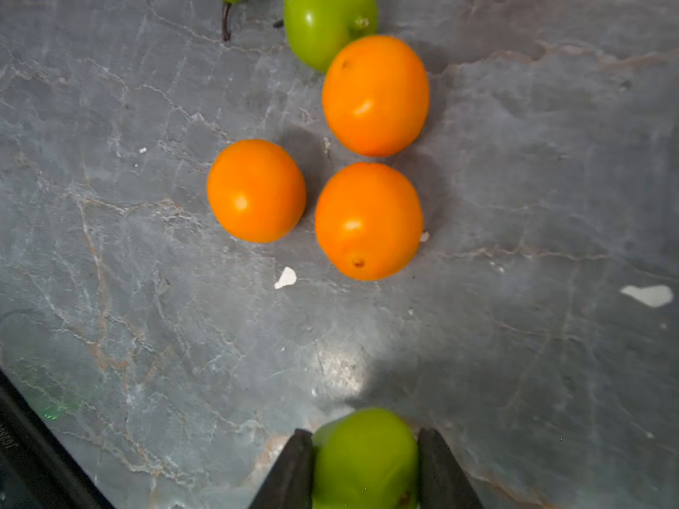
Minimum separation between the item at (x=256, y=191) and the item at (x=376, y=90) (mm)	18 millimetres
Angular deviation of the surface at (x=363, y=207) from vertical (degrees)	75°
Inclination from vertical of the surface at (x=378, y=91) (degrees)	71°
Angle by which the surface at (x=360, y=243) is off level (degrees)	22°
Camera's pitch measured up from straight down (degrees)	24°
